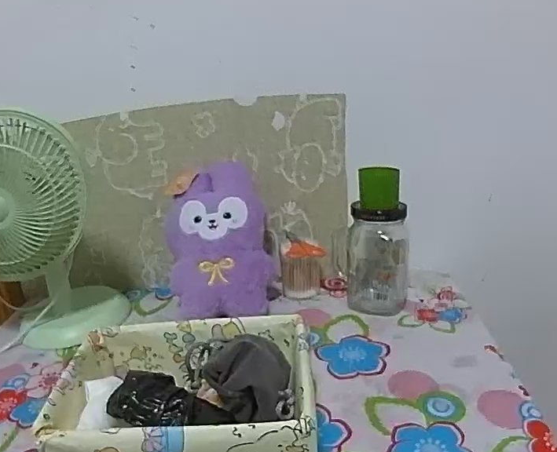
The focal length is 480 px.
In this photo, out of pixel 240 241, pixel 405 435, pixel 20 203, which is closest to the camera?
pixel 405 435

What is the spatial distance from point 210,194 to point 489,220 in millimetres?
431

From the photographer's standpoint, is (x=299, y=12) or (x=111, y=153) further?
(x=111, y=153)

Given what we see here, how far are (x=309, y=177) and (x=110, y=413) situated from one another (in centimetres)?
46.7

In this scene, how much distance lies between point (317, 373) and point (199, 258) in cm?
22.2

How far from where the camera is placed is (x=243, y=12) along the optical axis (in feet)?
2.127

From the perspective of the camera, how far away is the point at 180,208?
0.656 metres

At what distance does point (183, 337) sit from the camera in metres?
0.416

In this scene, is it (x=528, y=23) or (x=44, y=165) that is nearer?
(x=44, y=165)

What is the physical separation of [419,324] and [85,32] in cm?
63.3

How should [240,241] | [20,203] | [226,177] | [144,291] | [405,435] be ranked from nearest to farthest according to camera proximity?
[405,435]
[20,203]
[240,241]
[226,177]
[144,291]

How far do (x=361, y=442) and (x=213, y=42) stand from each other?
557 millimetres

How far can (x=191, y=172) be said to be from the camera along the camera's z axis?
70.3cm

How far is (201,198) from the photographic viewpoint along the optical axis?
658 millimetres

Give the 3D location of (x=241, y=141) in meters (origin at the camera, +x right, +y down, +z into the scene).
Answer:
(-0.053, -0.125, 0.701)

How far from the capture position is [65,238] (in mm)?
546

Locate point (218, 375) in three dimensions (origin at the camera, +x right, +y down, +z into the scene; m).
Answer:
(-0.043, 0.105, 0.328)

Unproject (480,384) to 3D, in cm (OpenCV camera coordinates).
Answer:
(21.1, 15.6, 45.0)

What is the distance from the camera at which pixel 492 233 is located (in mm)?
726

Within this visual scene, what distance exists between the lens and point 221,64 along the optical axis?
2.197 ft

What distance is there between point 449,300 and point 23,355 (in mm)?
594

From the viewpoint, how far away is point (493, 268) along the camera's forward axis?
0.741m

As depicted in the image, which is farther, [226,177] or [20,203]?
[226,177]
